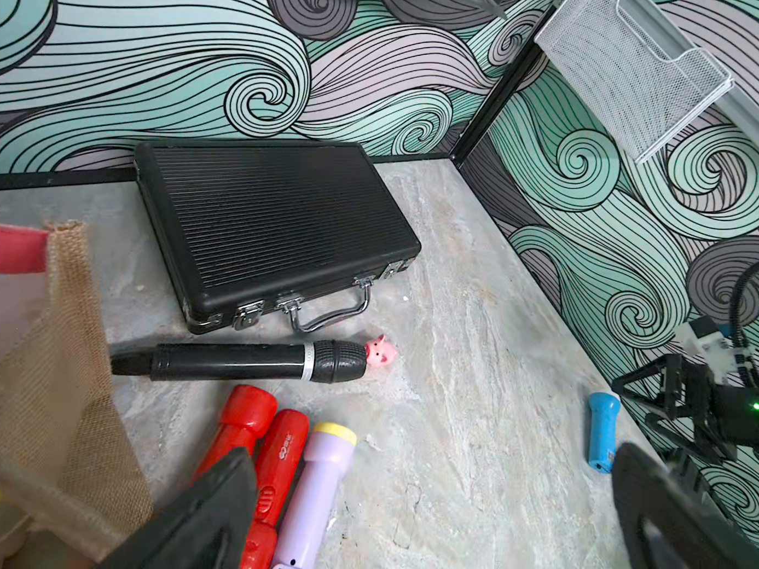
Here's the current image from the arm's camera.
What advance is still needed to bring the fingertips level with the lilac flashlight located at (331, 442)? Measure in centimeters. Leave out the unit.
17.4
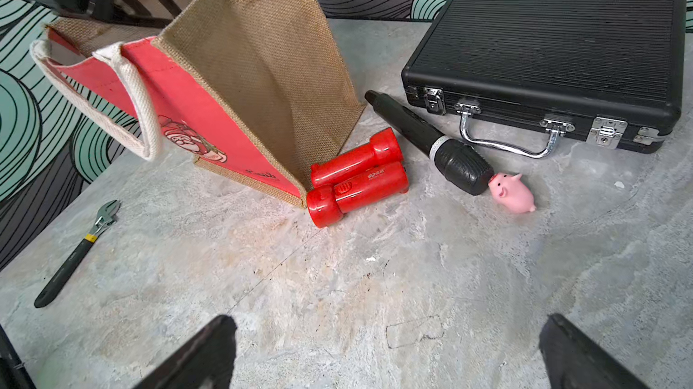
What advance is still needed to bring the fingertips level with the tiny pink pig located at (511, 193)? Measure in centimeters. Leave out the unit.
20.5
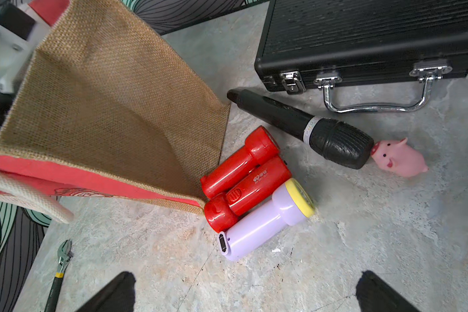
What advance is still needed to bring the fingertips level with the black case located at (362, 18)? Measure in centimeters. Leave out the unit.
23.7
